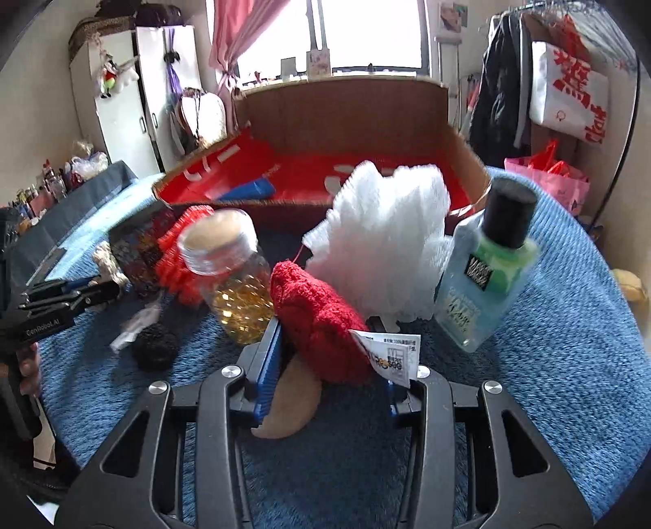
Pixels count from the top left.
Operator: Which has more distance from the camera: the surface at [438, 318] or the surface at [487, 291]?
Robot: The surface at [438, 318].
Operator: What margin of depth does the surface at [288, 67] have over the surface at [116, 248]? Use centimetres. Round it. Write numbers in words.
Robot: One hundred forty centimetres.
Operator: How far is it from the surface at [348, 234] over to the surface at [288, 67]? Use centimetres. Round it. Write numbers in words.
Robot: Two hundred nine centimetres.
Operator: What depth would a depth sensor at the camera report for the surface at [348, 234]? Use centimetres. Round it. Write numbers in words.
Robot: Thirteen centimetres.
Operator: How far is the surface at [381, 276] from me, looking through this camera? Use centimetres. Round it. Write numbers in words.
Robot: Thirteen centimetres.
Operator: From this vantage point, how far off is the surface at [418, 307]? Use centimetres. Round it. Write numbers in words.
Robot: Fourteen centimetres.
